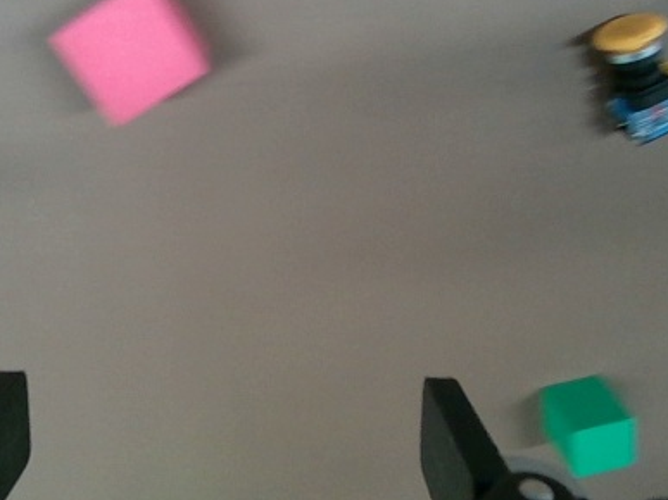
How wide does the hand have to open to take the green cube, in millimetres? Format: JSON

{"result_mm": 66}

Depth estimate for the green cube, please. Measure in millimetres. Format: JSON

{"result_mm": 505}

